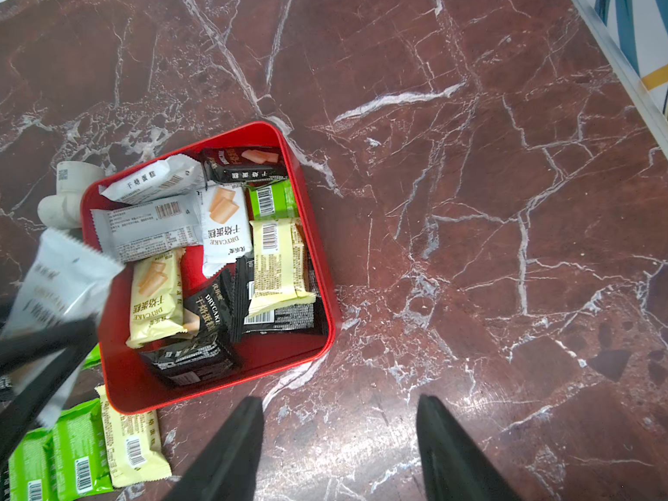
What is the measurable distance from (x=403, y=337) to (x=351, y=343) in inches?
1.85

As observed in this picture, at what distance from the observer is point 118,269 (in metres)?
0.17

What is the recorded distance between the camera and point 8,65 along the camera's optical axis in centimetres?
35.9

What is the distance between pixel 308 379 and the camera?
0.27 metres

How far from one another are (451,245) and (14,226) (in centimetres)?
47.1

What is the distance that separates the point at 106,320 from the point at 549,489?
38.4 cm

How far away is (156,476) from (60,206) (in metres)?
0.26

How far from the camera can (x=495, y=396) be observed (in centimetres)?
24.9

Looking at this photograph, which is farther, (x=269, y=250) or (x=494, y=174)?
(x=494, y=174)

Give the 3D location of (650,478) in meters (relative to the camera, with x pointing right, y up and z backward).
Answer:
(0.246, -0.165, -0.228)

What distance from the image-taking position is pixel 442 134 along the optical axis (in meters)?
0.28

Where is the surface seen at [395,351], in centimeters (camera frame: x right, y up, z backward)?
(5.6, -8.4, -26.3)

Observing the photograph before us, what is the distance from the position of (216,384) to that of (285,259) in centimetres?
10.9

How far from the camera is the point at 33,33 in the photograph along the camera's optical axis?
1.180ft

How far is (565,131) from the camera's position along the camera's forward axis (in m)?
0.26

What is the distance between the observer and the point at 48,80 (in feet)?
1.14

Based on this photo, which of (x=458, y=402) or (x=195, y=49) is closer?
(x=458, y=402)

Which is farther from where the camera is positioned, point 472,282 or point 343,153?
point 343,153

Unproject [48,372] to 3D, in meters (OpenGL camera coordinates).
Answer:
(-0.147, -0.059, -0.154)

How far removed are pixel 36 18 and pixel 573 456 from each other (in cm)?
71.7

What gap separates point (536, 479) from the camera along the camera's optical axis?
0.781 feet
